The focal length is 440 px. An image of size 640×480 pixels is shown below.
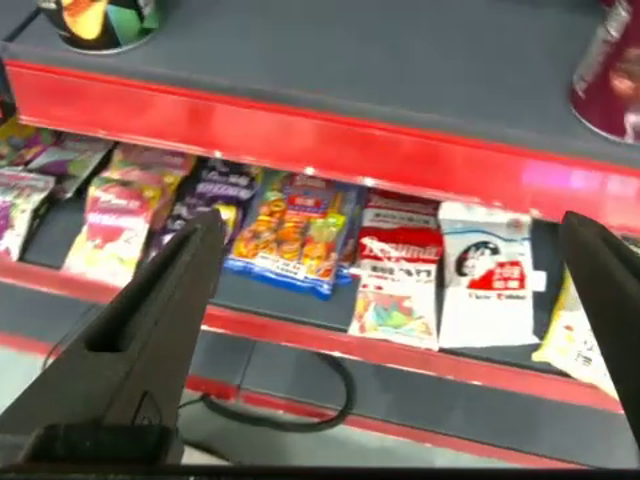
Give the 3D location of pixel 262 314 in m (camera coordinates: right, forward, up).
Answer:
(-0.081, 0.646, -0.108)

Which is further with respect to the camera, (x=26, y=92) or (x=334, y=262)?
(x=334, y=262)

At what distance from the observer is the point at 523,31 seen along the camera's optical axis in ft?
0.995

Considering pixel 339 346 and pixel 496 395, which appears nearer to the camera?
pixel 339 346

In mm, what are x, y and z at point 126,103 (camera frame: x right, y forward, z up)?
(-121, 289, 86)

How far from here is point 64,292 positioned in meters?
0.715

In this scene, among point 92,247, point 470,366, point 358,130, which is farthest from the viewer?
point 92,247

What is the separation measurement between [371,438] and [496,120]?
906 millimetres

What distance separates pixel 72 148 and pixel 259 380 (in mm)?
593

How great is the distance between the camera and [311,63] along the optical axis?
11.26 inches

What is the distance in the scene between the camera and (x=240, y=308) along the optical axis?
0.650m

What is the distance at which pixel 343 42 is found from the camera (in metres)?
0.299

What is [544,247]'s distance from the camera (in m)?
0.678

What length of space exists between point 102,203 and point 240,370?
1.599 ft

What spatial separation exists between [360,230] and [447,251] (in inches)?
5.28

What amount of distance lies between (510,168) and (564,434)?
0.905m

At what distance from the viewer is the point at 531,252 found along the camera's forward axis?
24.66 inches

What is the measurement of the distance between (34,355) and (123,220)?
665 mm

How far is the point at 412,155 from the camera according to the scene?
26.0cm

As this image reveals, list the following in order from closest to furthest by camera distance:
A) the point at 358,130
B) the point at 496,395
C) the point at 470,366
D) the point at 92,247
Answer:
the point at 358,130 → the point at 470,366 → the point at 92,247 → the point at 496,395

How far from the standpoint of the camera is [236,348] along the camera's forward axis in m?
1.031

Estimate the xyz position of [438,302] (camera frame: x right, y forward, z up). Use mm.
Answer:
(173, 627, -91)

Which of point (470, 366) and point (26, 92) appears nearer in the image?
point (26, 92)
